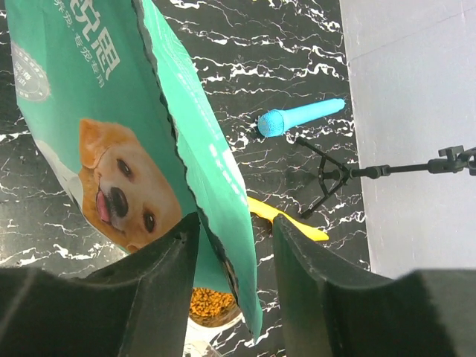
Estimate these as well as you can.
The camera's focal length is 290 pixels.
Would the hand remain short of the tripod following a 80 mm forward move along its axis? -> Yes
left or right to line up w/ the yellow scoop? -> Right
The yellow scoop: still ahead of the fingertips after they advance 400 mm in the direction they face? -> No
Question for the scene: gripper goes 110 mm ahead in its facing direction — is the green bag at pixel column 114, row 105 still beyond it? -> No
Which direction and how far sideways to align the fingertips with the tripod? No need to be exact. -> 302 mm to the right
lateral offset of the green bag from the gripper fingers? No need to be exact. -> 65 mm to the left
